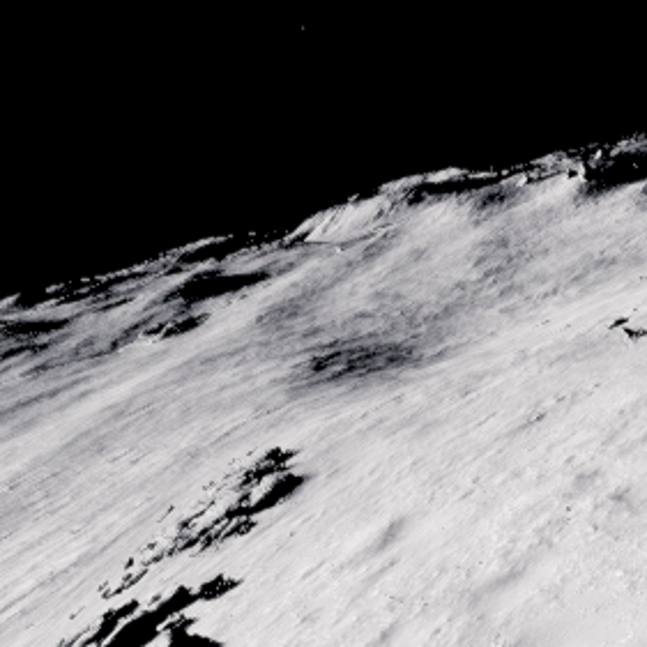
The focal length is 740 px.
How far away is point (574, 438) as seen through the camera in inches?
483

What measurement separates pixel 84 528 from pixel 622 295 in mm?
28035

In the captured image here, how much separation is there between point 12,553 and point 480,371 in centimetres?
2274

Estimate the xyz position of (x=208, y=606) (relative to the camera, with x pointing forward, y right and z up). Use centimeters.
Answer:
(1270, -211, -517)

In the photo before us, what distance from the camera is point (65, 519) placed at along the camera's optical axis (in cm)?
3449

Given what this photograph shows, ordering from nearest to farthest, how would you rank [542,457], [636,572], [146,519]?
[636,572] < [542,457] < [146,519]

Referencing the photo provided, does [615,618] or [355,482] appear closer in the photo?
[615,618]

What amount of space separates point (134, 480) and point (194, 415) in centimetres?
1021

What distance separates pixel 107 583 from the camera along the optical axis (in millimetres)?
21150

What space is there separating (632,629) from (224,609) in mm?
7923

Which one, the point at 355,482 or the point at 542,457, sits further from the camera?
the point at 355,482

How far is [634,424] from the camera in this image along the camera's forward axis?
1155 centimetres

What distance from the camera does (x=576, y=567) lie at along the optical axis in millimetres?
7355

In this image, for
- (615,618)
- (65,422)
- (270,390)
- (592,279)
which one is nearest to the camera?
(615,618)

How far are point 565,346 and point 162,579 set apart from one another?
14654mm

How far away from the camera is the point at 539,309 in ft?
187

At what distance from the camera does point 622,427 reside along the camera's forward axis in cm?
1170

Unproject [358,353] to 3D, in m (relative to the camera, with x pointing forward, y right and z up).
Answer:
(57.69, 2.44, -2.72)

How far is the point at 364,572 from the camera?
34.0 ft

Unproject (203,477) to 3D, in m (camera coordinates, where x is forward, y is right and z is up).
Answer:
(29.83, -5.07, -6.58)

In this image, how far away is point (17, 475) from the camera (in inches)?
1954

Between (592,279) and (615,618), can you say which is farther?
(592,279)

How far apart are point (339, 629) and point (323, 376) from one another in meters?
38.4
